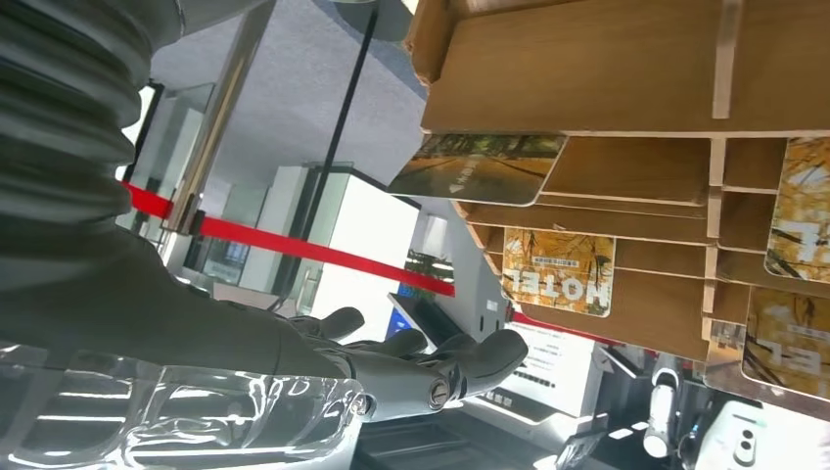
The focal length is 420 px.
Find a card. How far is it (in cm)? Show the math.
Position in the image: (558, 272)
Endpoints: (502, 266), (613, 277)
Size in pixels = √((613 − 502)² + (277 − 266)²) = 112 px
True size ≈ 4.9 cm
Distance from the camera = focal length × true size ÷ size in pixels = 420 × 4.9 ÷ 112 = 18.4 cm
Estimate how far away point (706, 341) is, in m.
0.185
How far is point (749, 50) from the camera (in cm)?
10.4
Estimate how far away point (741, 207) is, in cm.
13.6
